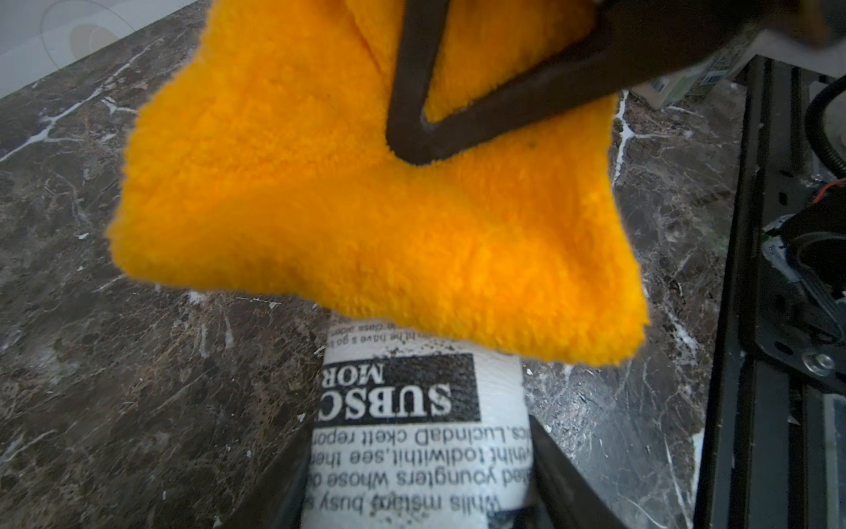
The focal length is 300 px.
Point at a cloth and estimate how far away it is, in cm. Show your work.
Position in the image: (477, 247)
Edge pixels: (140, 114), (615, 207)
Size in the image = √((615 − 140)² + (207 − 114)²) = 484 px
Actual size ≈ 11.6 cm
Distance = focal length × actual size / size in the image = 300 × 11.6 / 484 = 7.2 cm
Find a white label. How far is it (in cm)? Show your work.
Position in the image: (421, 437)
Edge pixels: (315, 424), (528, 424)
Size in the image = 528 − 315 = 213 px
Actual size ≈ 5.4 cm
Distance = focal length × actual size / size in the image = 300 × 5.4 / 213 = 7.6 cm
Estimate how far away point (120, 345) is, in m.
0.206
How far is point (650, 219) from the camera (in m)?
0.264
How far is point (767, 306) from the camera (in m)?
0.217
